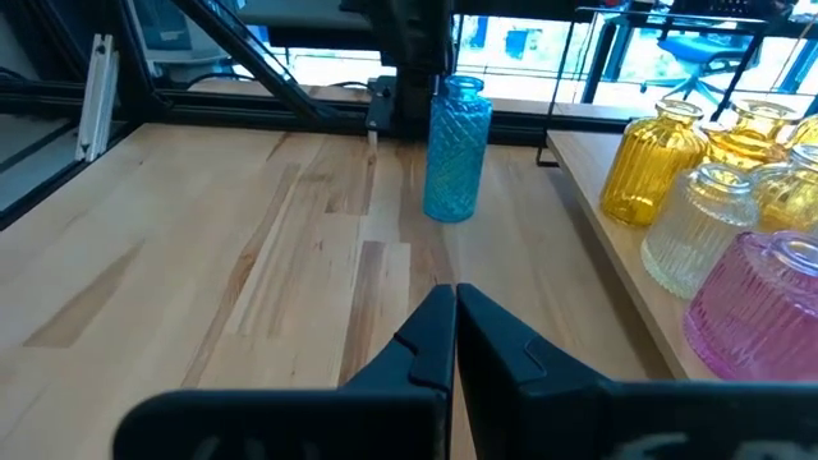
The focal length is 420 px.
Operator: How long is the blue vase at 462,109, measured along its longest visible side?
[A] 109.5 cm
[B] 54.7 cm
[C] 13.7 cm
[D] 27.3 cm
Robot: C
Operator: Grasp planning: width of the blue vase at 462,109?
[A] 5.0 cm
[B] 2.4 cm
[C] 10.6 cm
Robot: A
